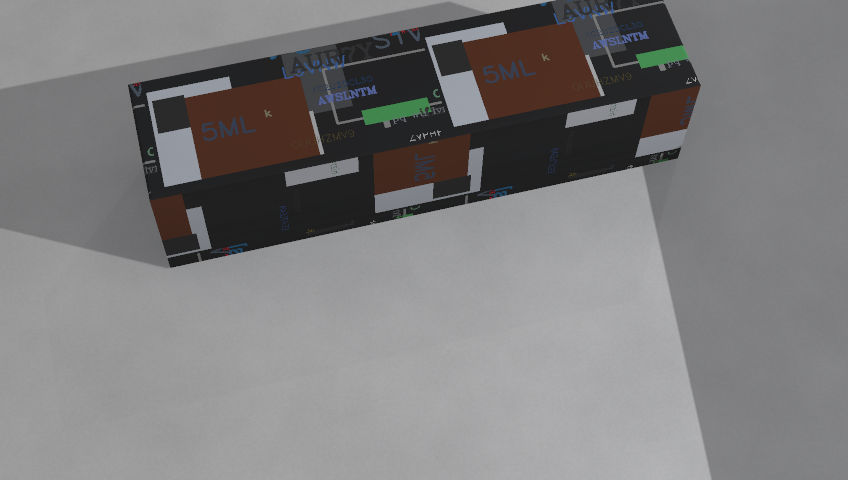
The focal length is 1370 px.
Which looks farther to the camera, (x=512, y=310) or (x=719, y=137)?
(x=719, y=137)

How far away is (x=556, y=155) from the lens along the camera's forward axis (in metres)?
0.45

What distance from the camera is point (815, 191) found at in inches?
18.24

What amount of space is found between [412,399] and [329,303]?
0.04 meters

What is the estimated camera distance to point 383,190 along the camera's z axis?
43.7 cm

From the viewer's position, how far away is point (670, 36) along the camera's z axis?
440mm

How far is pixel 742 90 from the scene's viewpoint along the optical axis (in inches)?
19.04

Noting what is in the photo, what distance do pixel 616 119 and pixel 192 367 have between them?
0.15m

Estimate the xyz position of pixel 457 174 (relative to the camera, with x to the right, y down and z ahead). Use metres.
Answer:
(0.011, -0.021, 0.440)

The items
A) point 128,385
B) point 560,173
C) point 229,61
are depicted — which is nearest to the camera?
point 128,385

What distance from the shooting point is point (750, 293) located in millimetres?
444

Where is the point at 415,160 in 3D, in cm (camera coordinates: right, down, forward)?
(-0.3, -2.5, 42.7)

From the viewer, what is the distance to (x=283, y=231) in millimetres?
443

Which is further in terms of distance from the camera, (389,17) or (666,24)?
(389,17)

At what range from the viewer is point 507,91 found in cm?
42.9

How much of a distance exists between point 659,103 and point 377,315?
112mm

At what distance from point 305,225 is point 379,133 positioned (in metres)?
0.04

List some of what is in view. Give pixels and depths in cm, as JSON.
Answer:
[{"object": "box", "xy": [409, 123], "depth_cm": 42.2}]
